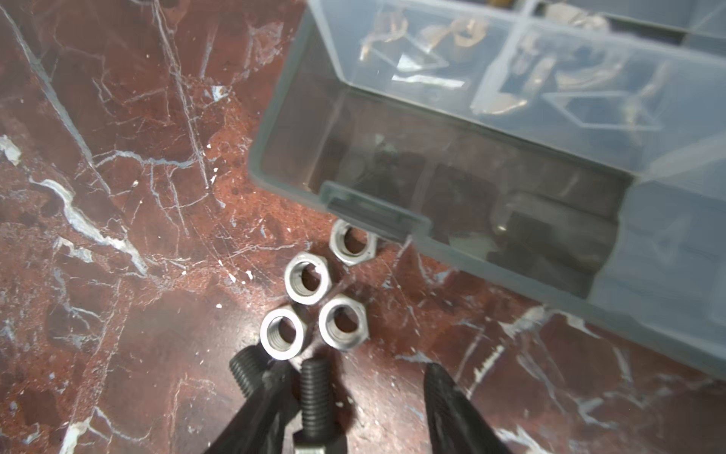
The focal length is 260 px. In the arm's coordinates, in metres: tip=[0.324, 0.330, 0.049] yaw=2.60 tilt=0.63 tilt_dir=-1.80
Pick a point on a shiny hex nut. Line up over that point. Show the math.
Shiny hex nut: at (344, 341)
Going straight down, the gripper lands at: (366, 342)
Gap right in the picture ≈ -0.009 m
Gap up in the picture ≈ 0.003 m
Picture right, in the arm's axes = (cos(yaw), sin(yaw)) = (cos(2.60), sin(2.60)) = (-0.857, 0.516)
Picture up, in the arm's axes = (-sin(yaw), cos(yaw)) = (-0.516, -0.857)
Move = gap right · picture right + gap up · picture up = -0.009 · (-0.857, 0.516) + 0.003 · (-0.516, -0.857) = (0.006, -0.007) m
Goal = tip + move = (0.324, 0.330) + (0.006, -0.007) = (0.330, 0.323) m
Length of the move = √(0.006² + (-0.007)²) = 0.009 m
Lined up already (within 0.02 m)? 0.009 < 0.02, so yes
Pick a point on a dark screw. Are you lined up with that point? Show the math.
Dark screw: at (316, 402)
Going straight down, the gripper lands at: (366, 342)
Gap right in the picture ≈ -0.022 m
Gap up in the picture ≈ -0.022 m
Picture right, in the arm's axes = (cos(yaw), sin(yaw)) = (cos(2.60), sin(2.60)) = (-0.857, 0.516)
Picture up, in the arm's axes = (-sin(yaw), cos(yaw)) = (-0.516, -0.857)
Move = gap right · picture right + gap up · picture up = -0.022 · (-0.857, 0.516) + (-0.022) · (-0.516, -0.857) = (0.030, 0.008) m
Goal = tip + move = (0.324, 0.330) + (0.030, 0.008) = (0.354, 0.338) m
Length of the move = √(0.030² + 0.008²) = 0.031 m
Lined up (within 0.02 m)? 0.031 ≥ 0.02, so no
